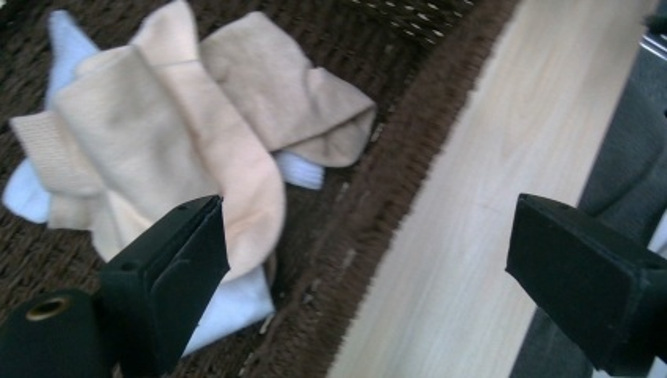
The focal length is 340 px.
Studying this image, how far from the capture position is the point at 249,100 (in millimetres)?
213

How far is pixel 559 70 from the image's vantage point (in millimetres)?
280

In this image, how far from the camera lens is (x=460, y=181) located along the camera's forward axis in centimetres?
25.5

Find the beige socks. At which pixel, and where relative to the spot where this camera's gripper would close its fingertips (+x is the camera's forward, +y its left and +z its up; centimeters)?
[172, 134], offset (6.4, 9.4, 3.6)

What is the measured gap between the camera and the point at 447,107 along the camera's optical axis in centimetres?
13.3

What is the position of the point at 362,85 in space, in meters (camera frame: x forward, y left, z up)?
(0.241, -0.020, 0.073)

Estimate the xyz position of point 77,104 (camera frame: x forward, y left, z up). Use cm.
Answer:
(14.8, 11.2, 3.7)

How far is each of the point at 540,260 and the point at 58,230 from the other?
0.816 feet

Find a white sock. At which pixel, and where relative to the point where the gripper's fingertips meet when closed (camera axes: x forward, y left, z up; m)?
(228, 307), offset (0.078, 0.069, -0.059)

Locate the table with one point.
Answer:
(486, 196)

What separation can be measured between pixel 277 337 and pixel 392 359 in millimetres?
100

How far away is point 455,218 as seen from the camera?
0.25 m

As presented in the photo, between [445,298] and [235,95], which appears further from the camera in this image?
[445,298]

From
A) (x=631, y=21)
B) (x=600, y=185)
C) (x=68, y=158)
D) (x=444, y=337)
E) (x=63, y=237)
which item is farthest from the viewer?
(x=600, y=185)

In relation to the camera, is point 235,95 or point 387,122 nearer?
point 235,95

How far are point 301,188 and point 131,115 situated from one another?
106mm

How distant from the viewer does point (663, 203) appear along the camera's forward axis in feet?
1.13

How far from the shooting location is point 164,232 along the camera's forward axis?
0.07 m

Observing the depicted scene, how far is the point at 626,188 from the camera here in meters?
0.35

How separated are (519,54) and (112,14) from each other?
301mm
